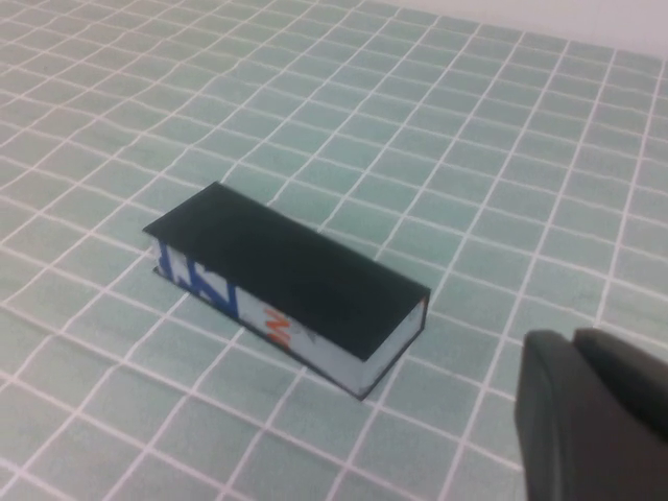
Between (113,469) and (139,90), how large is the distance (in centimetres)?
39.6

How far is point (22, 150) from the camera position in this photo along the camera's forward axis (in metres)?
0.53

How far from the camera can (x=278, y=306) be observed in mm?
355

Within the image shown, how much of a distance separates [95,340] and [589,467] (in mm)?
367

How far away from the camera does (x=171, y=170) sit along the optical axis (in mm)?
508

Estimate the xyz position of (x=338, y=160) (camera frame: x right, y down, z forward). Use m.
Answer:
(0.006, -0.085, 0.520)

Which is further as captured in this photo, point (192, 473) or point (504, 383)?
point (504, 383)

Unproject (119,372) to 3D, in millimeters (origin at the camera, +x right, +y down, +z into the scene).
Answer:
(-121, 62, 364)

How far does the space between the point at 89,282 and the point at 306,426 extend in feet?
0.59

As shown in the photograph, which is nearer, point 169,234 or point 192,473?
point 192,473

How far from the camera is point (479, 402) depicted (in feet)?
1.16

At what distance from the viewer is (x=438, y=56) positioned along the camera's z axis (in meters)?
0.66

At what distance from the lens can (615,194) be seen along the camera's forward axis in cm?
49.4

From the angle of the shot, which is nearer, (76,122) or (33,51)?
(76,122)

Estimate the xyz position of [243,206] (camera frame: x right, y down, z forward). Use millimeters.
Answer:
(-58, -38, 417)

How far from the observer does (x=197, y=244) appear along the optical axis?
0.39 meters

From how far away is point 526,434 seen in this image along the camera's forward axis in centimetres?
11.3

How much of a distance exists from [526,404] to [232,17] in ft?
2.31

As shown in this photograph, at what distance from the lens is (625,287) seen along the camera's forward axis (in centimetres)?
42.1

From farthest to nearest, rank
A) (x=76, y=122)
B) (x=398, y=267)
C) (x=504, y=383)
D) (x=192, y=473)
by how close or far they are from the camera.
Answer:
(x=76, y=122) → (x=398, y=267) → (x=504, y=383) → (x=192, y=473)

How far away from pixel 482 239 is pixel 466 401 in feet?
0.46

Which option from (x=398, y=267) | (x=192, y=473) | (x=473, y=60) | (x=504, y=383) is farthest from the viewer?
(x=473, y=60)

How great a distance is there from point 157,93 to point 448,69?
0.29 meters
